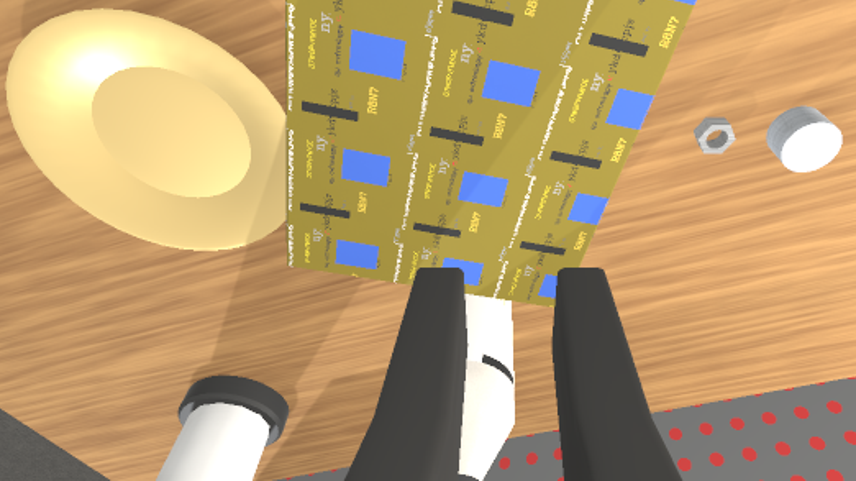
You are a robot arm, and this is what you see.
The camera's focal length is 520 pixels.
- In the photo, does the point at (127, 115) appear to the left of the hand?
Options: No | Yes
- Yes
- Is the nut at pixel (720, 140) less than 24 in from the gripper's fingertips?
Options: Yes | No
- Yes
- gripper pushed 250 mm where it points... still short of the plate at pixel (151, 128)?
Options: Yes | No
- No
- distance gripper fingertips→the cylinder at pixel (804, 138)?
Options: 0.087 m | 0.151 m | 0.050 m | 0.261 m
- 0.261 m
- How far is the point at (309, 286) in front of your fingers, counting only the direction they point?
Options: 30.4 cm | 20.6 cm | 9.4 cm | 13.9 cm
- 20.6 cm
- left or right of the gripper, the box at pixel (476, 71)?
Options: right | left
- left
